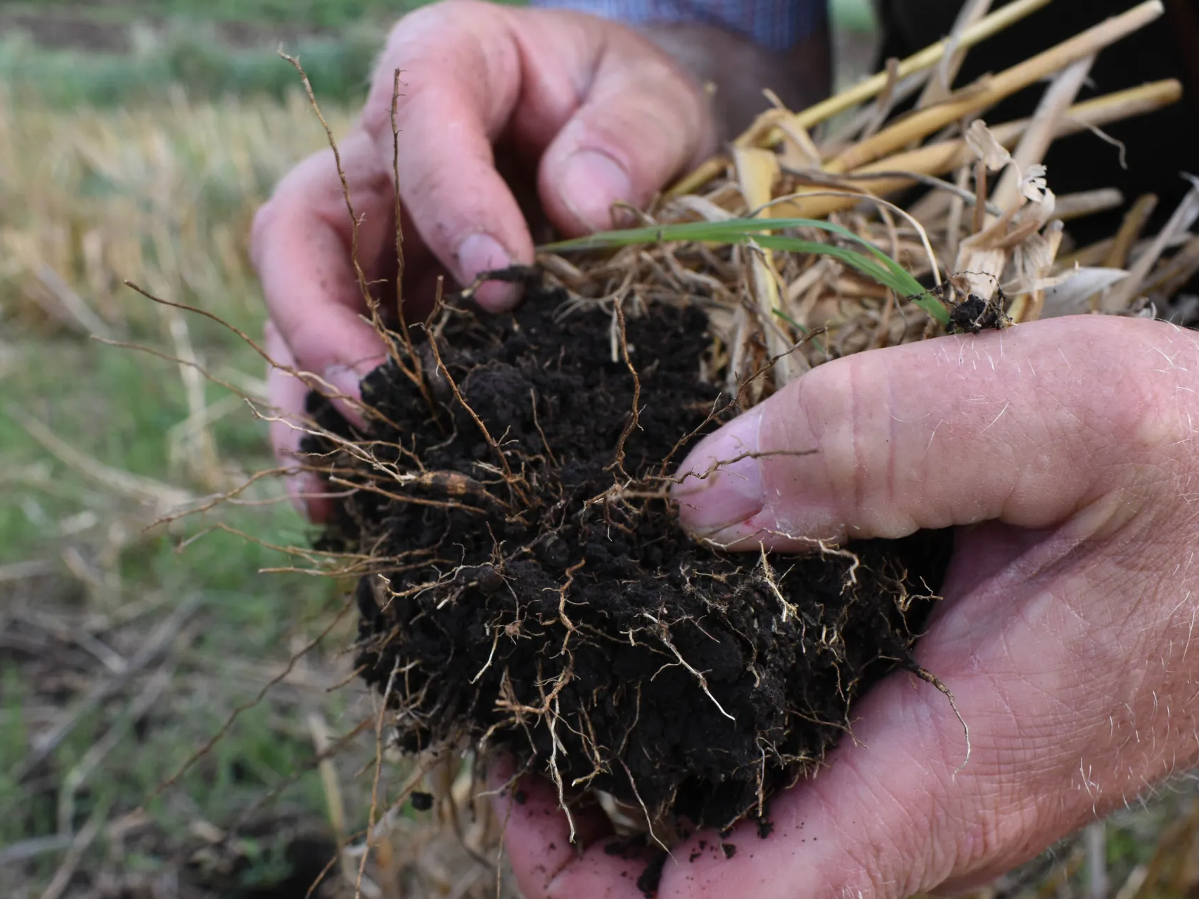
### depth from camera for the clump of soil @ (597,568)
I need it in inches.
8.2 in

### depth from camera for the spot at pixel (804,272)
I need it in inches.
9.8 in

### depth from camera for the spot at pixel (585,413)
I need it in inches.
9.1 in

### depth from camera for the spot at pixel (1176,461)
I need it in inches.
7.6 in

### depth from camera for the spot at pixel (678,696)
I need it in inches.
8.2 in

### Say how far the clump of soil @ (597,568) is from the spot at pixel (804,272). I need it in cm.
8.4 cm

